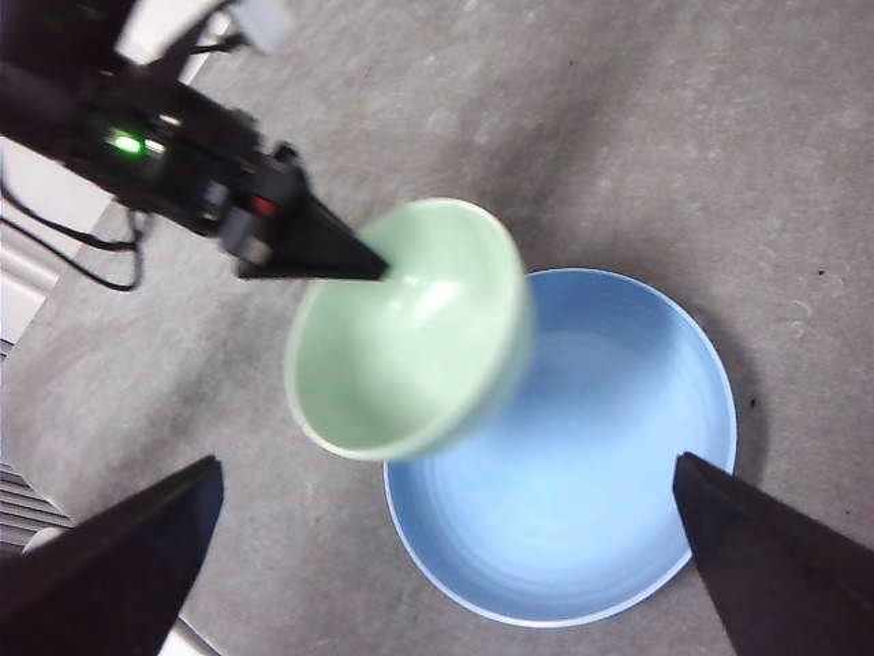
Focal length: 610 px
**Question:** Does the blue plate @ 541,520 appear on the left or right relative to the tool tip?
**Answer:** Right.

**Question:** How far apart sideways are the gripper tips and the green bowl @ 402,361, and in what direction, in m?
**Answer:** Left by 0.027 metres.

**Question:** How much does the wrist need to advance for the fingertips to be even with the green bowl @ 402,361, in m?
**Answer:** ~0.222 metres.

**Question:** Determine, in the wrist camera frame, whether the TCP must shift up or down to point straight at the blue plate @ 541,520.
**Answer:** Down.

**Question:** What's the along-axis gap between the gripper tips and the blue plate @ 541,520, in m?
**Answer:** ~0.170 metres.

